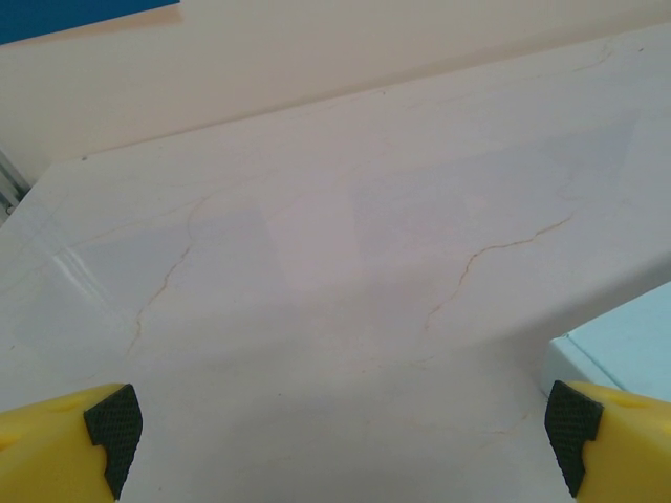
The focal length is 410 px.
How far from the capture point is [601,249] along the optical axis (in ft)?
0.80

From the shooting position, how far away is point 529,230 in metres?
0.27

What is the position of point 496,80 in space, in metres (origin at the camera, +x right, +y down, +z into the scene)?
(0.170, -0.181, 0.435)

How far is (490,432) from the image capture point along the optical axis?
0.592 feet

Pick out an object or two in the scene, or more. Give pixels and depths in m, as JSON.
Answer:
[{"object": "box", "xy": [619, 350], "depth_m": 0.157}]

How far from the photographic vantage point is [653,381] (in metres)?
0.15

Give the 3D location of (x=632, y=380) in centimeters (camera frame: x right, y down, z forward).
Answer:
(10.8, 4.7, 14.8)

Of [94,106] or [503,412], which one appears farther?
[94,106]

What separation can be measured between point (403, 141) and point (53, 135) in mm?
396

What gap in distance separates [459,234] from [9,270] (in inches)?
14.28

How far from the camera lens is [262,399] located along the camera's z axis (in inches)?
8.35

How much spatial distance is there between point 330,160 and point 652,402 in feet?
1.06

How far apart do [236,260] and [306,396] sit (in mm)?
126

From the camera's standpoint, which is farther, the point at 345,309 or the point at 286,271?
the point at 286,271

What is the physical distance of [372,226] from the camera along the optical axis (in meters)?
0.30

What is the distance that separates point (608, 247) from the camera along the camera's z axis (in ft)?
0.80

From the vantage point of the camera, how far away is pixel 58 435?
0.07 m

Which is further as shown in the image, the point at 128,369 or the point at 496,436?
the point at 128,369
